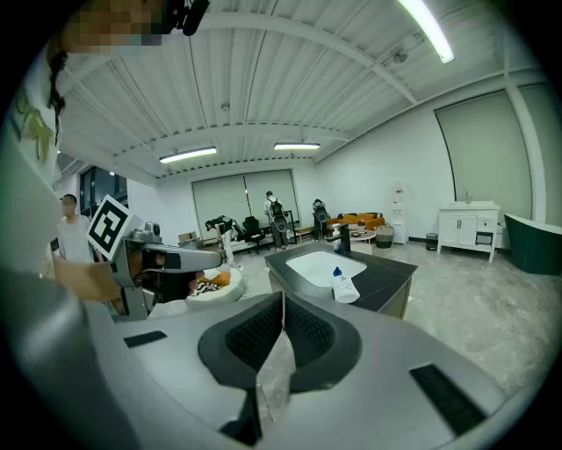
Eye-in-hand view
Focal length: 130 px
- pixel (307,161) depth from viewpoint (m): 4.96
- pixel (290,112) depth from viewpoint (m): 2.21
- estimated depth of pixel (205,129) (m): 2.09
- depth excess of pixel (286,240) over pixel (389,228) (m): 1.41
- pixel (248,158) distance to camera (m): 4.04
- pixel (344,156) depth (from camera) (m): 3.74
